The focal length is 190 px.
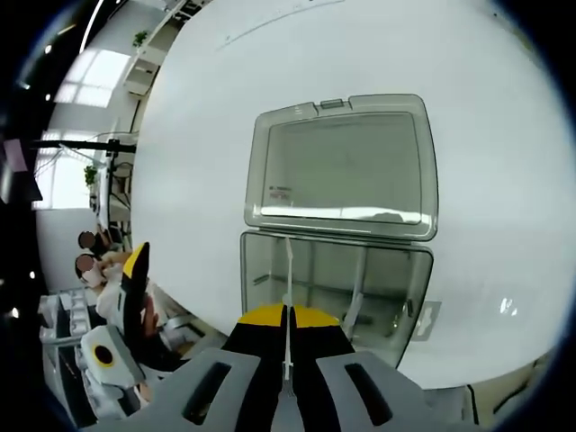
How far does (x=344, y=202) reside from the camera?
5.71 inches

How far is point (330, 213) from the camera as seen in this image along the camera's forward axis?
0.149 metres

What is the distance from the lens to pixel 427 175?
109 millimetres

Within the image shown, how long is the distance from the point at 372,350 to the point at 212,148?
0.342 meters

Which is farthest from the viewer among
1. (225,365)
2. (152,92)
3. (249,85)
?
(152,92)

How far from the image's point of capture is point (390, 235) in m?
0.121

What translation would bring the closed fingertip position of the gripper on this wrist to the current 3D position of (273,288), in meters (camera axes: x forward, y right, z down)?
(0.089, -0.022, 0.019)

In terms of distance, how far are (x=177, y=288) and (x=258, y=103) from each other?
383 millimetres

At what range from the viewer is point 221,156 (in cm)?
25.0

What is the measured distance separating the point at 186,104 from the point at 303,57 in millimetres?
275

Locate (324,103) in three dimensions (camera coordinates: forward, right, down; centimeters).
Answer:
(14.4, 3.2, -10.3)

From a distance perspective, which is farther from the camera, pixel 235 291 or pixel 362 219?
pixel 235 291

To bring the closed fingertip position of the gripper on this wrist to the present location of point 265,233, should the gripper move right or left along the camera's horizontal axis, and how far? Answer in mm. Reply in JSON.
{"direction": "left", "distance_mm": 25}

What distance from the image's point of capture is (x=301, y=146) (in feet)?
0.533

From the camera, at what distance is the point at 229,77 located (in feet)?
0.805

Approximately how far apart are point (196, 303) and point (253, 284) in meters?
0.203

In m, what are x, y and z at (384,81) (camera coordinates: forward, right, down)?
(0.140, 0.099, -0.144)

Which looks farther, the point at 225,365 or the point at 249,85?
the point at 249,85

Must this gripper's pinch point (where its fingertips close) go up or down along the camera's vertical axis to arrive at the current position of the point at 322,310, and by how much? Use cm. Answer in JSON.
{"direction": "down", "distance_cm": 3.4}

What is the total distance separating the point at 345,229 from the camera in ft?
0.458

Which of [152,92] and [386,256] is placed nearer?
[386,256]

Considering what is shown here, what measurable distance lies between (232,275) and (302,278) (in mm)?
108

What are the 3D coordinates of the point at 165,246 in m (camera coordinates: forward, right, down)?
(0.358, -0.275, 0.057)

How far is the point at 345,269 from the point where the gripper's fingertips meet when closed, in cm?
7.0

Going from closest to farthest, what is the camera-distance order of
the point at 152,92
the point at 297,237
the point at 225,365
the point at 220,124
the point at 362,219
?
1. the point at 225,365
2. the point at 362,219
3. the point at 297,237
4. the point at 220,124
5. the point at 152,92

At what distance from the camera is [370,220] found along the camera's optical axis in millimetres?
134

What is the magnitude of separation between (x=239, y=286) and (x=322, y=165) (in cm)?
18.9
